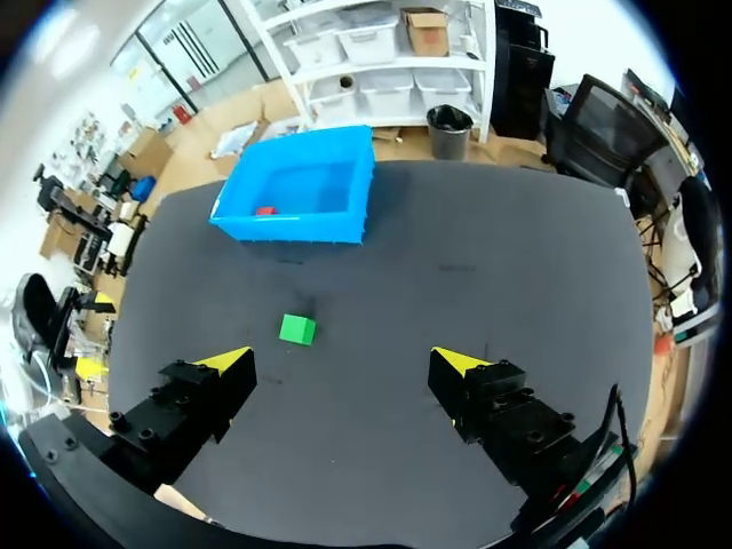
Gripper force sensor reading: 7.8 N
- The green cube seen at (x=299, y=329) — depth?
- Roughly 0.258 m
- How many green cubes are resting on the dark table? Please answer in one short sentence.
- There is one green cube on the table.
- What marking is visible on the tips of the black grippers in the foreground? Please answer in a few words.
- Bright yellow patches
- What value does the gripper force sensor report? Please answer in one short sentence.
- The gripper force sensor reports 7.8 N.
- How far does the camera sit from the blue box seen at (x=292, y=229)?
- Roughly 0.300 m
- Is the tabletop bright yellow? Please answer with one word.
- No
